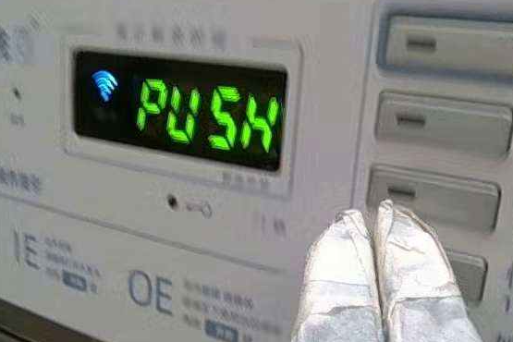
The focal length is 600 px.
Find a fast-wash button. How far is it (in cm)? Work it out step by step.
Location: (433, 43)
Endpoints: (454, 71), (458, 20)
Span in the image = √((458 - 454)² + (71 - 20)²) = 51 px
True span ≈ 1.2 cm
Depth = focal length · true span / span in the image = 600 · 1.2 / 51 = 14.1 cm
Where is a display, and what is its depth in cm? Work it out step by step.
Location: (194, 108)
Endpoints: (173, 152), (182, 60)
Span in the image = √((182 - 173)² + (152 - 60)²) = 92 px
True span ≈ 2.7 cm
Depth = focal length · true span / span in the image = 600 · 2.7 / 92 = 17.6 cm
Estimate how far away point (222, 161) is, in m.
0.174
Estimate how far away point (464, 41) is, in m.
0.141
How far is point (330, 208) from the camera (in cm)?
16.4
